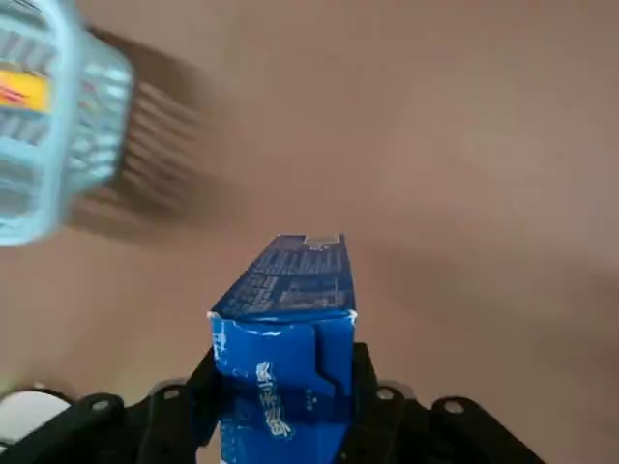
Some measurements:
Input: I'd like the distance from the camera to the blue box located at 285,381. Answer in centimetres. Tell me briefly.
Output: 12.3 centimeters.
Input: Could you estimate how far point 32,316 is from the camera (centimetres)? Tell me briefly.
Output: Roughly 56.0 centimeters.
Input: How far away does point 187,74 sit from the point where this was shot (centimetres)? Tell me briefly.
Output: Estimated at 46.4 centimeters.
Input: Where along the depth axis is point 407,223, counting from the camera (centimetres)? Tell me briefly.
Output: Estimated at 52.3 centimeters.
Input: Say which is more distant from the camera: point 148,46 or point 159,305. Answer in a sentence.
Output: Point 159,305, it's more distant.
Input: Let me know the depth of point 416,403. Answer in centimetres. Tell me briefly.
Output: Close to 10.9 centimeters.
